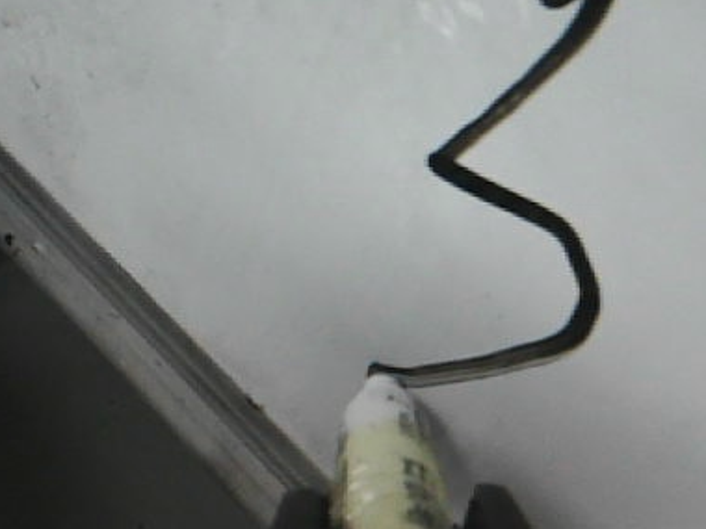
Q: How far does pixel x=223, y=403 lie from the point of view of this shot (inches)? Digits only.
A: 8
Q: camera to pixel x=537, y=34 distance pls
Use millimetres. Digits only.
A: 157
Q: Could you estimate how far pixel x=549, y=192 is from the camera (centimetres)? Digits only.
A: 16
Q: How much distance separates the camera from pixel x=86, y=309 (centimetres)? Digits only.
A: 22
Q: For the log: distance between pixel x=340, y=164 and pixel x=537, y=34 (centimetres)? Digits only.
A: 5
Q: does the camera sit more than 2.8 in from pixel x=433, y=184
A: Yes.
